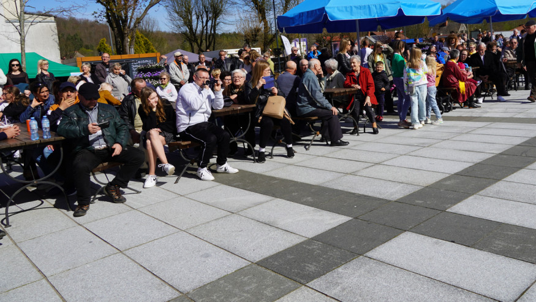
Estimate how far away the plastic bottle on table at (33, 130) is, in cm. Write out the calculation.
Endpoints: (31, 117), (35, 140)
Real size ≈ 26.7 cm
Size in the image = sqrt((35 - 31)^2 + (140 - 117)^2) = 23 px
Focal length ≈ 450 px
Distance = focal length * real size / size in the image = 450 * 26.7 / 23 = 522.4 cm
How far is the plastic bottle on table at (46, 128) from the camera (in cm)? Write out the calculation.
Endpoints: (44, 115), (47, 139)
Real size ≈ 26.1 cm
Size in the image = sqrt((47 - 44)^2 + (139 - 115)^2) = 24 px
Distance = focal length * real size / size in the image = 450 * 26.1 / 24 = 489.4 cm
